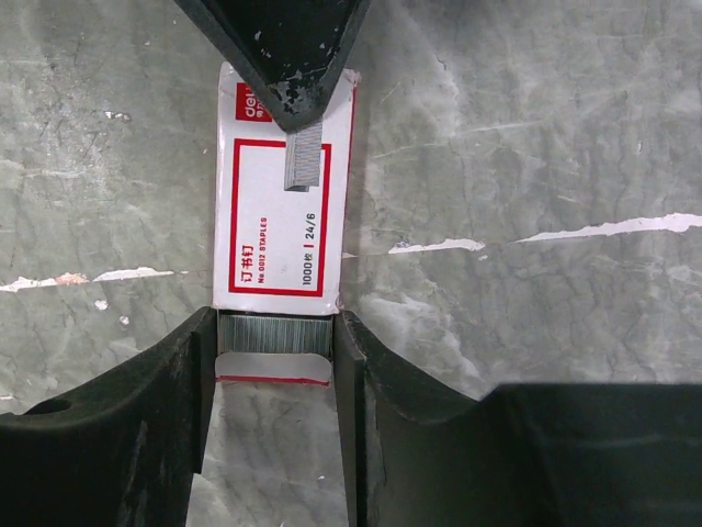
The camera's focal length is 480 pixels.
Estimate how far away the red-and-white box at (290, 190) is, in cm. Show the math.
True size ≈ 3.9 cm
Edge pixels: (218, 186), (346, 194)
Apparent size = √((346 - 218)² + (194 - 186)²) = 128 px
Depth = focal length · true size / apparent size = 480 · 3.9 / 128 = 14.6 cm
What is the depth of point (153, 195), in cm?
14.8
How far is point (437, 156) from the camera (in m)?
0.148
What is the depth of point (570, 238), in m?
0.152
